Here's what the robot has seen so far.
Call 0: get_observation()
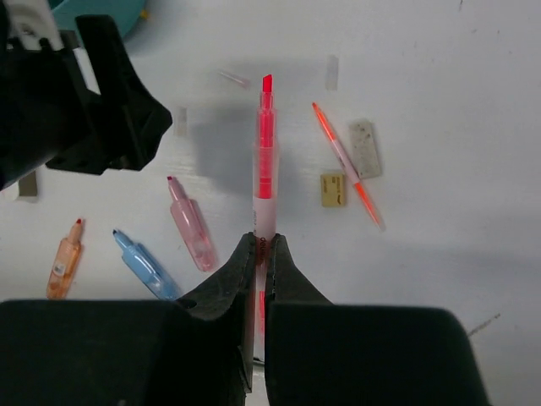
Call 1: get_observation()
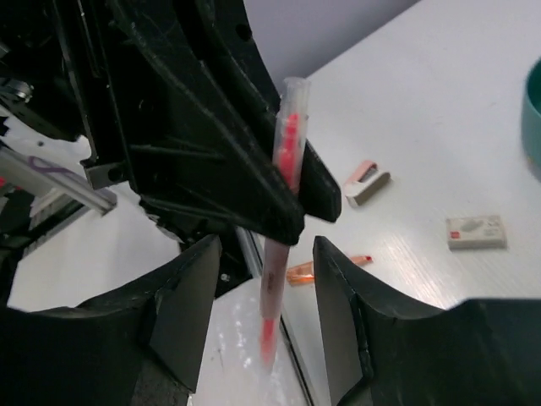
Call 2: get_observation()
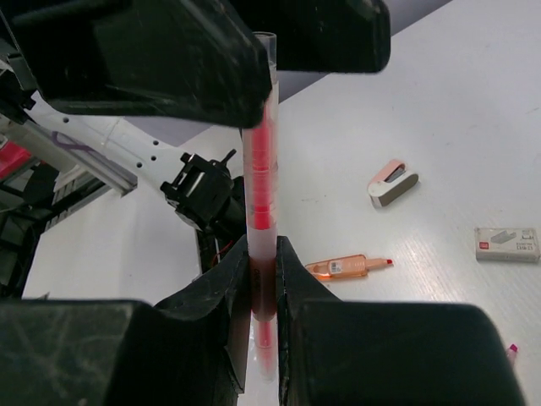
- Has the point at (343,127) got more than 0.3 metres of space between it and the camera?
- yep
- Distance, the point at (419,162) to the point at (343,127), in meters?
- 0.151 metres
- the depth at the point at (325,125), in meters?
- 0.579 metres
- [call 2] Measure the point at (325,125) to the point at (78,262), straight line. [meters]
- 0.590 metres
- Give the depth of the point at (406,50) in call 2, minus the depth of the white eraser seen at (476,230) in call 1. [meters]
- 0.233 metres
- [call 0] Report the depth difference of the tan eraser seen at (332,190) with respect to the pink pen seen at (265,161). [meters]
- 0.199 metres
